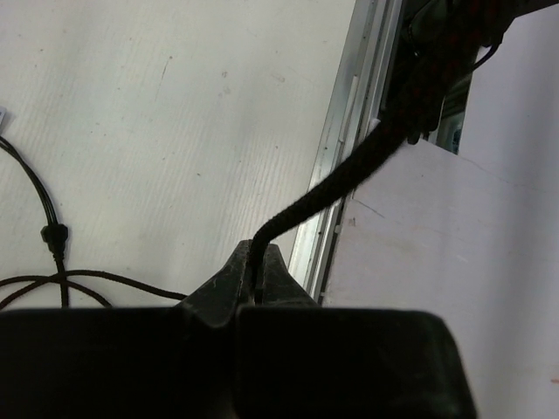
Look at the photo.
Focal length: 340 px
camera range to the spot at <261, 159> ... 32.0 centimeters.
camera-to-spot at <44, 242> distance ... 26.3 centimeters.
the spot at <420, 167> farther than the spot at <210, 192> by ... 6.9 centimeters.
estimated depth of the spot at <219, 127> ... 30.9 centimeters.
camera range to the spot at <398, 30> ... 36.9 centimeters.
depth reading for the spot at <532, 300> ... 42.0 centimeters.
